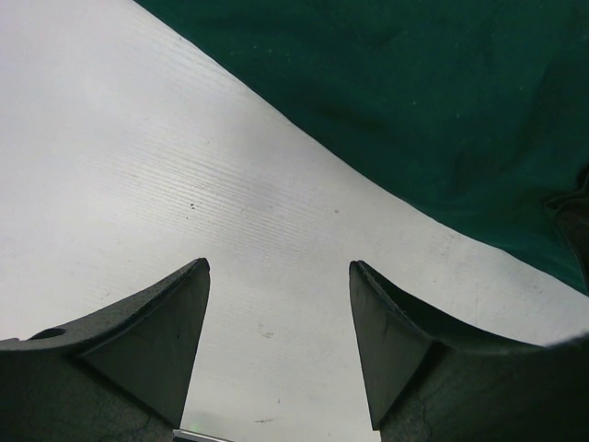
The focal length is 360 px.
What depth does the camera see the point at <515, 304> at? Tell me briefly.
Somewhere near 0.332 m.
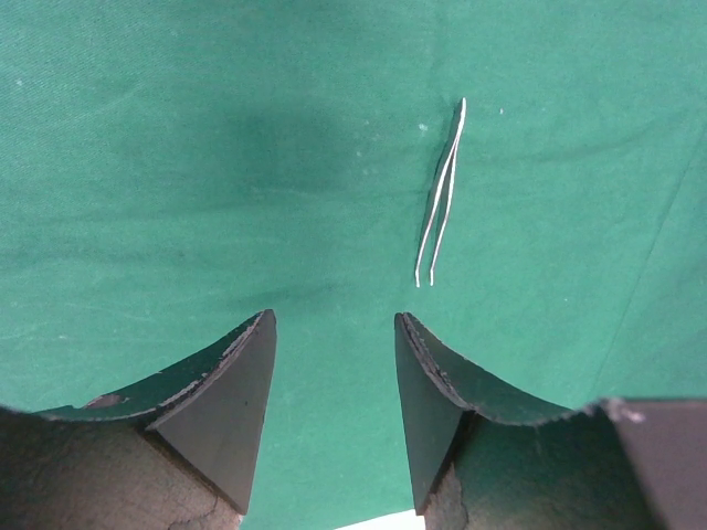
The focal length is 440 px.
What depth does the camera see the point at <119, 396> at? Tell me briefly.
Somewhere near 0.077 m.
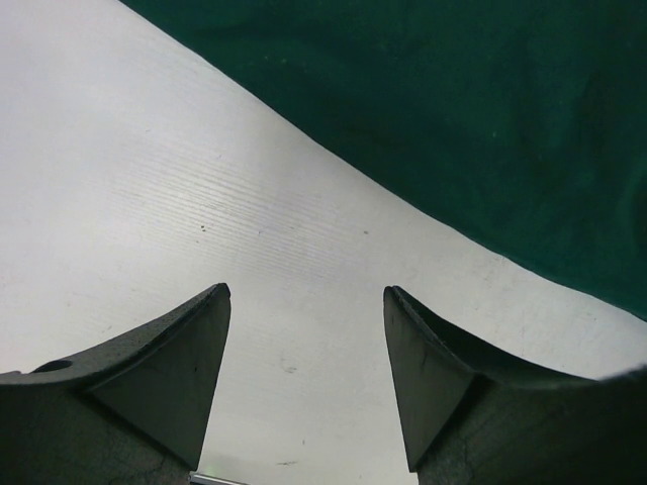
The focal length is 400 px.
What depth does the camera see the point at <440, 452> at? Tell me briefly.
Somewhere near 0.081 m.
